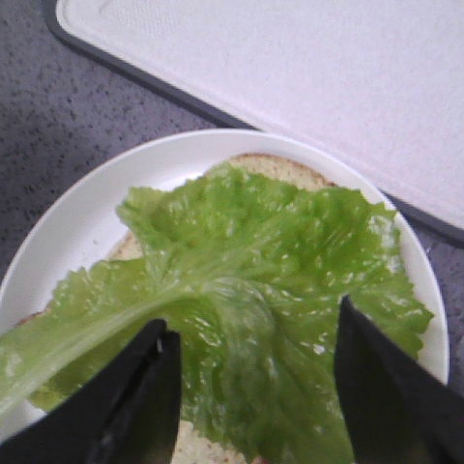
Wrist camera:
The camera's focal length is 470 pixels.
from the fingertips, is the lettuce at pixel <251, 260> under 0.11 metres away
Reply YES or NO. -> YES
